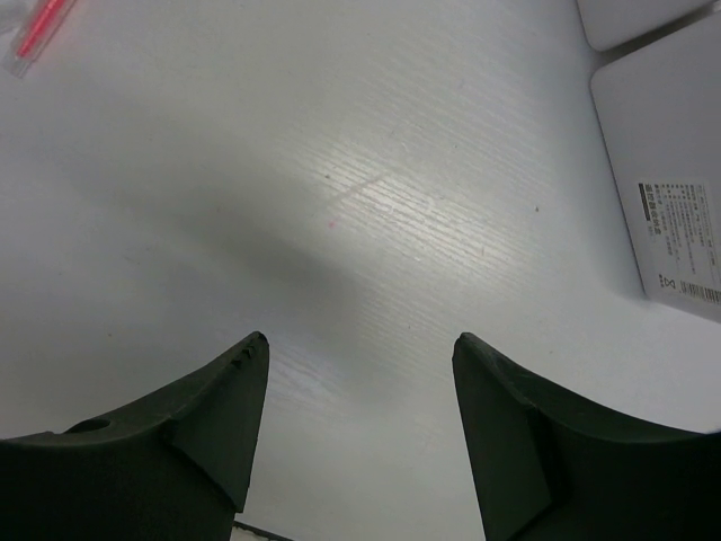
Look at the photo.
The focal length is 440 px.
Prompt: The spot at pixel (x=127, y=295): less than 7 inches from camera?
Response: No.

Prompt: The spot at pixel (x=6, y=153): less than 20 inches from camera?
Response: Yes.

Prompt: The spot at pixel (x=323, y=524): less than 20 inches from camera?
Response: Yes.

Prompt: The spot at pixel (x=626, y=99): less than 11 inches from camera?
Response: Yes.

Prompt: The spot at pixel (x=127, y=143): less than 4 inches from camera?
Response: No.

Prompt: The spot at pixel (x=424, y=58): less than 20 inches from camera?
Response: Yes.

